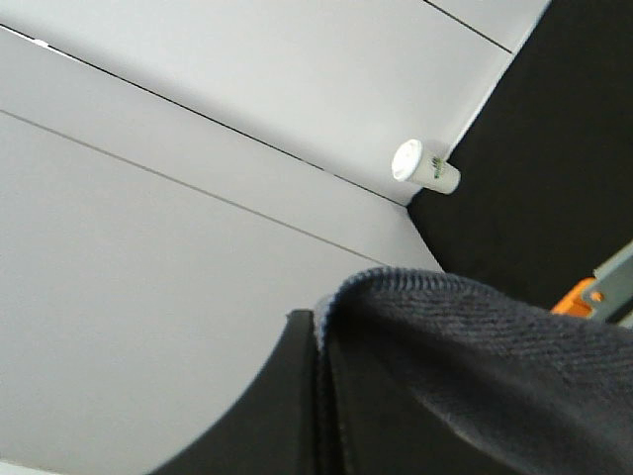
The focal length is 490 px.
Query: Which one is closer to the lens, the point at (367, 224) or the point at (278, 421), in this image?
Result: the point at (278, 421)
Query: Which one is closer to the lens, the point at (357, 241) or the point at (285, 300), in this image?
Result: the point at (285, 300)
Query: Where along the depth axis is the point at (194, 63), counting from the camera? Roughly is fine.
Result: 0.94m
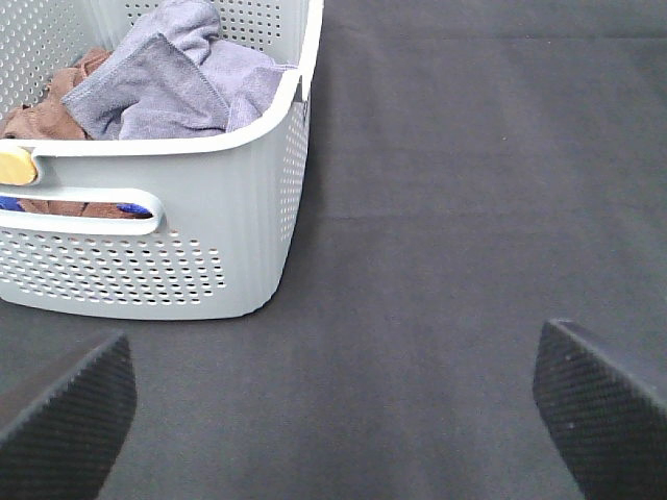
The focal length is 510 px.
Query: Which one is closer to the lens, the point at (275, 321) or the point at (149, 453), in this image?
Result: the point at (149, 453)
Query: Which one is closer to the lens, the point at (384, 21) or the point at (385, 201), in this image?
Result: the point at (385, 201)
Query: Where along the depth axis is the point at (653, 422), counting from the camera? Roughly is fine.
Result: 0.08m
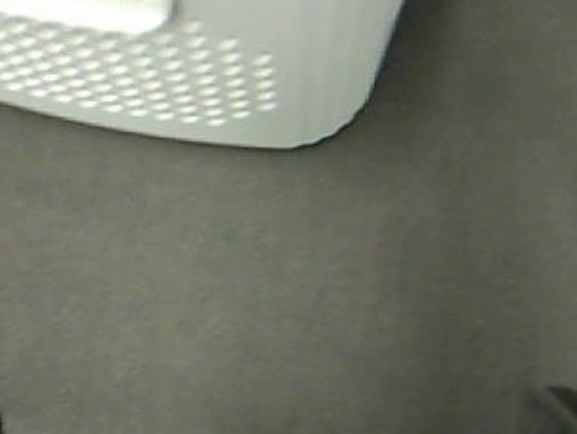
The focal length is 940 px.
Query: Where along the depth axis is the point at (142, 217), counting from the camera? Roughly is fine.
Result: 0.39m
